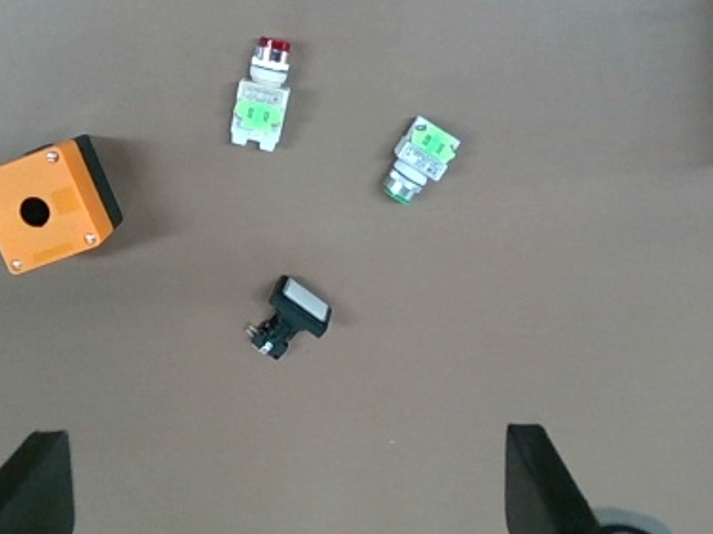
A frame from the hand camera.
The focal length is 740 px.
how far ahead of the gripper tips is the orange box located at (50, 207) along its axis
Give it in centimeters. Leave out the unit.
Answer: 35.5
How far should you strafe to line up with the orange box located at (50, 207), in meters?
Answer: left 0.195
